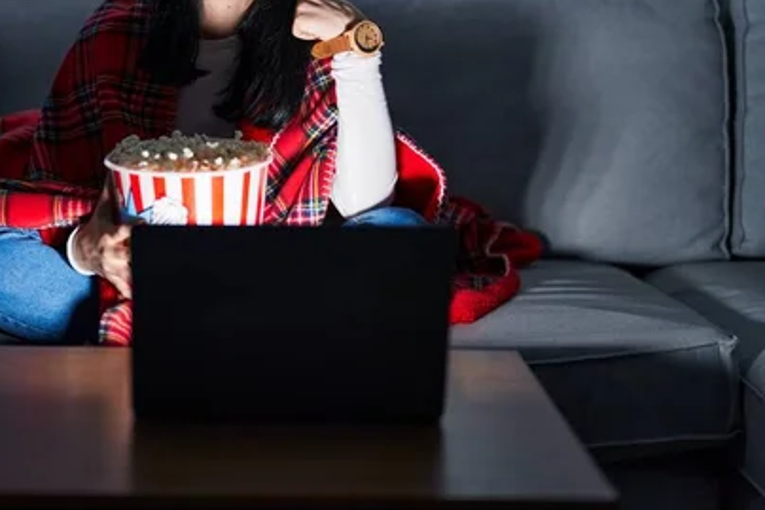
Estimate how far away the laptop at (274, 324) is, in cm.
123.1
